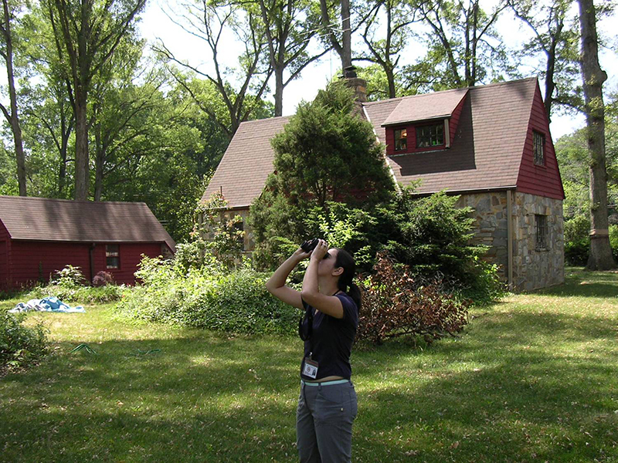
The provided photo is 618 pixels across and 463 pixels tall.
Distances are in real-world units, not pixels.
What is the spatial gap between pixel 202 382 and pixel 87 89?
80.2ft

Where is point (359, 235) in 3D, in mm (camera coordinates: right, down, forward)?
(1174, 99, 14258)

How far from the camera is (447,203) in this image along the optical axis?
14953 mm

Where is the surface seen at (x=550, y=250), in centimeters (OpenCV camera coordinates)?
(776, 61, 1977)

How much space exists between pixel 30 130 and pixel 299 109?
1484 inches

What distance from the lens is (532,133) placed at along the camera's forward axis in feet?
61.1

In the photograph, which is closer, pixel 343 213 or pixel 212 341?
pixel 212 341

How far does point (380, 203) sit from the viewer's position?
50.8 feet

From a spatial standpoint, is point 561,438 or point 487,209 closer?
point 561,438

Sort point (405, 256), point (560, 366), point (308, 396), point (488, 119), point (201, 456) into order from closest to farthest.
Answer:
point (308, 396), point (201, 456), point (560, 366), point (405, 256), point (488, 119)

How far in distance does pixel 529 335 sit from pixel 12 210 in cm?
2151

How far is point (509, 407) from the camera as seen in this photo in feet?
20.7

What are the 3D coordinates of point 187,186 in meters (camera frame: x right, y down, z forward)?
(-6.86, -2.55, 34.66)

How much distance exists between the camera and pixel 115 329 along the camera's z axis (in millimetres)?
12664

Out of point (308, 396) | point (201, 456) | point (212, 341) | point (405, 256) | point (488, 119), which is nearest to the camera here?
point (308, 396)

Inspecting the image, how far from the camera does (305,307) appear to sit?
406 cm

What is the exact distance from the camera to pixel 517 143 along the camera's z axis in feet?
58.3

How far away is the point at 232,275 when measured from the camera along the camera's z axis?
14125mm

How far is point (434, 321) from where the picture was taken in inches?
386

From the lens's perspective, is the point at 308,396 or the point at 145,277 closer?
the point at 308,396

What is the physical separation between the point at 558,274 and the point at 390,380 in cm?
1476

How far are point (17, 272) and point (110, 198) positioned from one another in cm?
1971

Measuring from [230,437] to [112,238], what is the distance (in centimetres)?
2227
